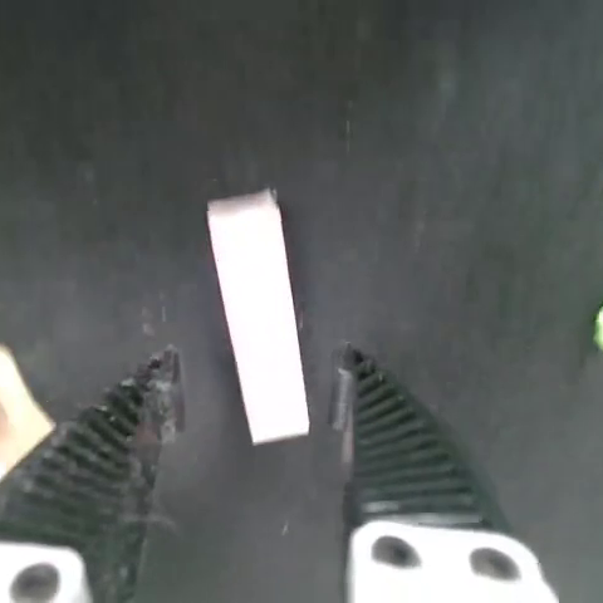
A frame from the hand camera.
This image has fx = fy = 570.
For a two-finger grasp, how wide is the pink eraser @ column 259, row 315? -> ~1.8 centimetres
